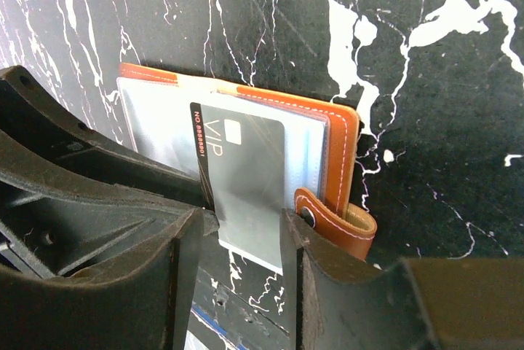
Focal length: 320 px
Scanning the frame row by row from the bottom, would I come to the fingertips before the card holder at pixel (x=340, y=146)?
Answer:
yes
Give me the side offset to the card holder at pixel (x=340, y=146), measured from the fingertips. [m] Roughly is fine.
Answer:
0.04 meters to the right
